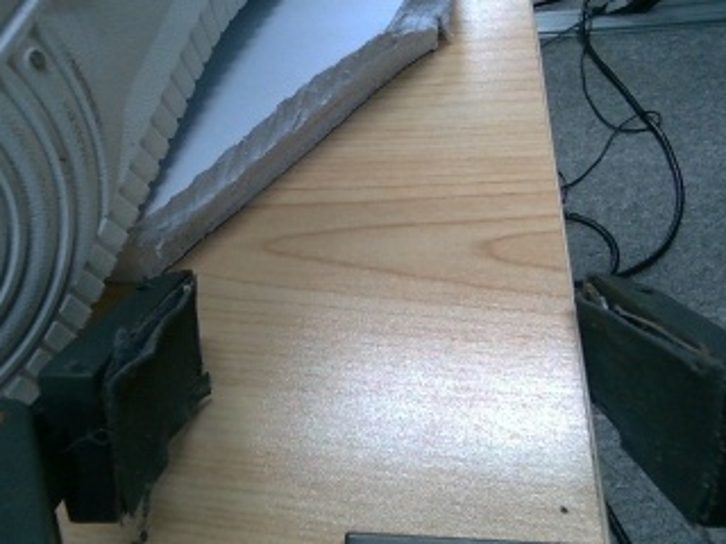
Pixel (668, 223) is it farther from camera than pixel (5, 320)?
yes
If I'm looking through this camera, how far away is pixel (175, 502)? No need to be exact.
about 90 mm
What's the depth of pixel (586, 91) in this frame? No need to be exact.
about 1050 mm
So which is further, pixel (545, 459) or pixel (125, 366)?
pixel (545, 459)
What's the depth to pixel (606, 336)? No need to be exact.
about 79 mm
